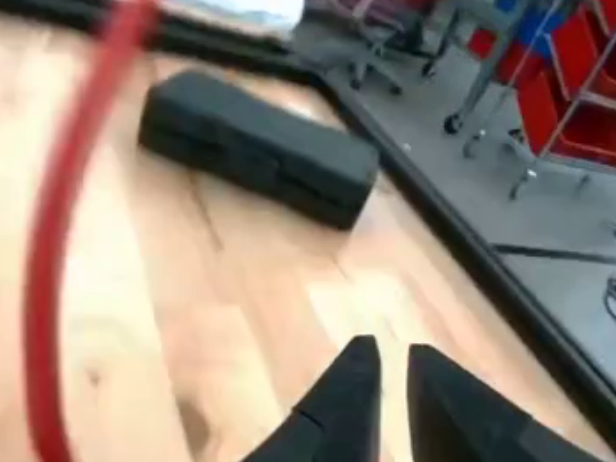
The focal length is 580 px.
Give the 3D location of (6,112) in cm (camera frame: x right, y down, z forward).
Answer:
(-18.5, -7.2, 36.7)

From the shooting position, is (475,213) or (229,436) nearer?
(229,436)

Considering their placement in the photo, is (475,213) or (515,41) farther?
(515,41)

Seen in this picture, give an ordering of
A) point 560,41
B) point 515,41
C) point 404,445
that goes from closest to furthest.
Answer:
point 404,445
point 560,41
point 515,41

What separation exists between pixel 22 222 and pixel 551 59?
3123 millimetres

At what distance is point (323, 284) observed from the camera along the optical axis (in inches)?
13.10

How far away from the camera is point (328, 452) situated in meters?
0.063

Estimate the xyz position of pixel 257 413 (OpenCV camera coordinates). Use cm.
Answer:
(-2.1, 7.7, 23.8)

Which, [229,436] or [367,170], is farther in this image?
[367,170]

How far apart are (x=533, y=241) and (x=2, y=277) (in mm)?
2543

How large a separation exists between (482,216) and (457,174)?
411 mm

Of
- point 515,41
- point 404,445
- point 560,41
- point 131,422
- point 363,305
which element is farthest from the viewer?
point 515,41

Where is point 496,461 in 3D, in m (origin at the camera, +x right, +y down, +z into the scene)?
(0.021, 0.026, 0.061)

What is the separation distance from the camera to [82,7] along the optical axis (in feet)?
1.704

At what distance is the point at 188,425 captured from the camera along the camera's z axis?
221mm

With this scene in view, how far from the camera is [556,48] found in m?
2.891

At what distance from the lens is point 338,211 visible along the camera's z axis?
38.3 centimetres

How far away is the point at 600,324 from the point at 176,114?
2149 millimetres

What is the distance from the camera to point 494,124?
3377mm

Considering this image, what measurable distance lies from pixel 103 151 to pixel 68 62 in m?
0.131

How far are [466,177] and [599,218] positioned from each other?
889mm

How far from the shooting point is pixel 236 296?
29.6cm

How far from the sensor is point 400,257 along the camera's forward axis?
1.286ft
